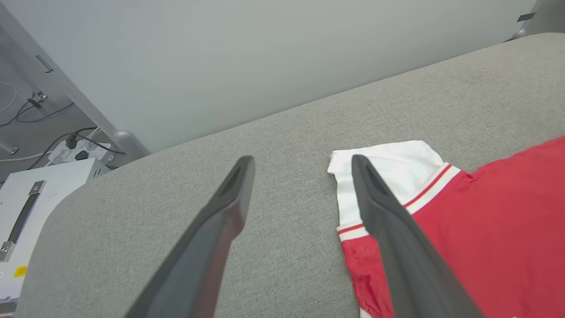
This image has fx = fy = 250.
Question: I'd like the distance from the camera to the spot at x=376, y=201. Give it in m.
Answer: 0.080 meters

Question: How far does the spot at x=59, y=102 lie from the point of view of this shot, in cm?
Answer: 115.5 centimeters

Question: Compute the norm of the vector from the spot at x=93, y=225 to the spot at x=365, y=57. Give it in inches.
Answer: 24.7 inches

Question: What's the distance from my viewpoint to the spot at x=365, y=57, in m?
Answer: 0.586 meters

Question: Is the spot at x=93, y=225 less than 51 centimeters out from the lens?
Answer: yep

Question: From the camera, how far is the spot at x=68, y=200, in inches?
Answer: 14.5 inches

